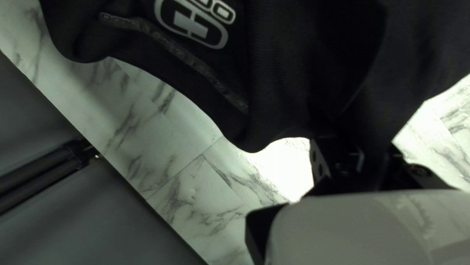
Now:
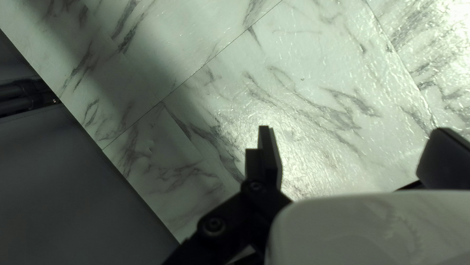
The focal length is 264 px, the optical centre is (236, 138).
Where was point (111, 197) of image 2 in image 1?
[158, 245]
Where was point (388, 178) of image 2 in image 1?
hidden
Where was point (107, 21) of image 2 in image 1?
[147, 86]
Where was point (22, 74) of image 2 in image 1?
[68, 137]
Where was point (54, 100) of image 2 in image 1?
[97, 156]
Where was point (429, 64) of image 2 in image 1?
[461, 110]
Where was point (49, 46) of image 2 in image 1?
[93, 110]
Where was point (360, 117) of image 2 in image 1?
hidden
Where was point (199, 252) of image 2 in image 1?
on the gripper
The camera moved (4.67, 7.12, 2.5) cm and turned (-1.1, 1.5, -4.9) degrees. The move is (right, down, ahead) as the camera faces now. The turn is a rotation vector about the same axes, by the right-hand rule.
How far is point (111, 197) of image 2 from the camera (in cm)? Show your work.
Match in image 1: (158, 245)
Lens distortion: small
Without the rotation = (158, 245) rotated by (1.1, -1.5, 4.9) degrees = (142, 233)
Shift in y = 233 - 197 = 36 px
Pixels from centre = 233 - 138 = 95 px
Depth = (focal length · move down - pixels from centre · move ahead) / shift = (264 · 7.12 - 95 · 2.5) / 36 = (1879.68 - 237.5) / 36 = 1642.18 / 36 = 45.6 cm
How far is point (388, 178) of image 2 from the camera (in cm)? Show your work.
Match in image 1: hidden, so can't triangulate
Depth ≈ 37.8 cm
